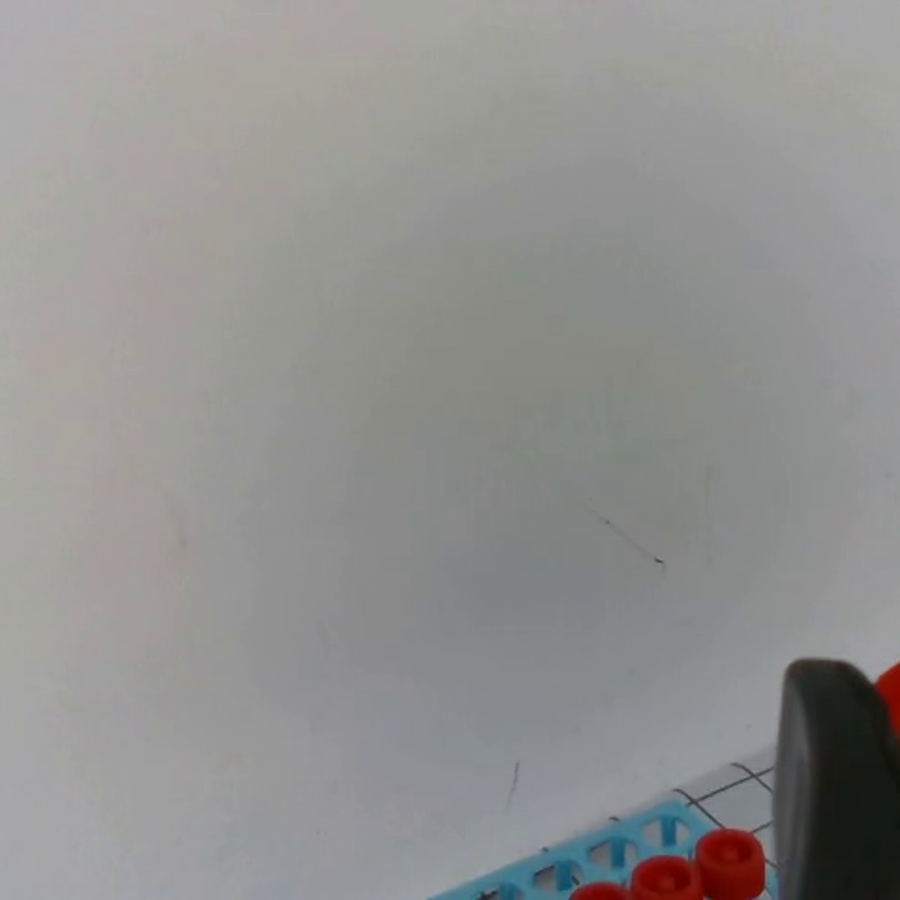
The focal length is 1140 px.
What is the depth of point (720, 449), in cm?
68.9
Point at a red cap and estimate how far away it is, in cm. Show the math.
Location: (728, 857)
Edge pixels: (696, 864), (764, 864)
Apparent size = 764 - 696 = 68 px
Physical size ≈ 2.8 cm
Distance = focal length · physical size / apparent size = 1140 · 2.8 / 68 = 46.9 cm
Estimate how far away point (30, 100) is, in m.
0.456
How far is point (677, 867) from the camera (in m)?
0.468
